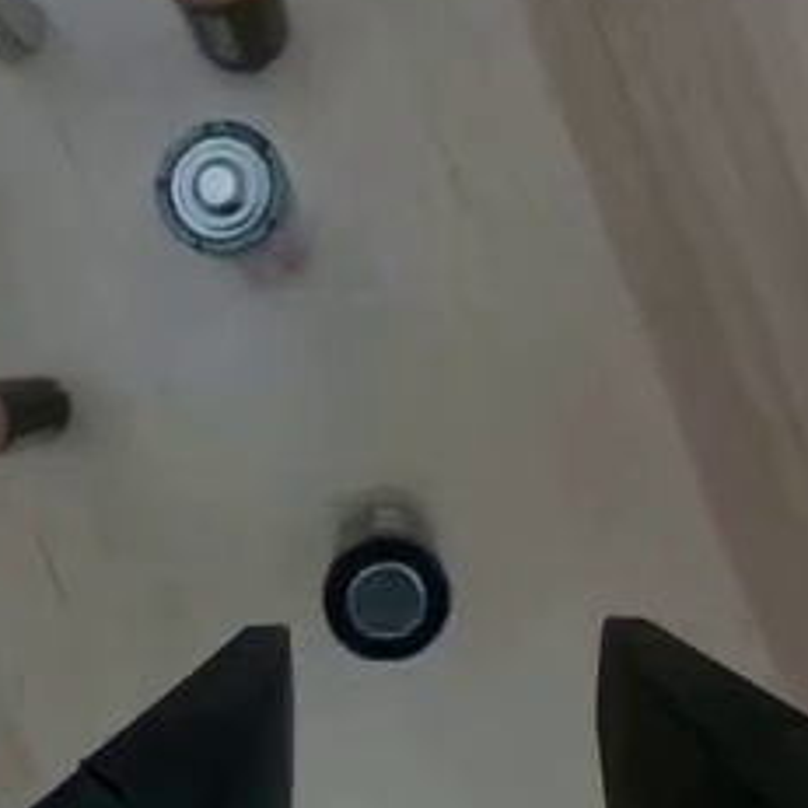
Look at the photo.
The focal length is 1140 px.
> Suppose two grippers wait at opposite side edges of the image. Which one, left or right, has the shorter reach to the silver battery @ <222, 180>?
left
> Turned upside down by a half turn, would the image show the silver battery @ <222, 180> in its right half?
yes
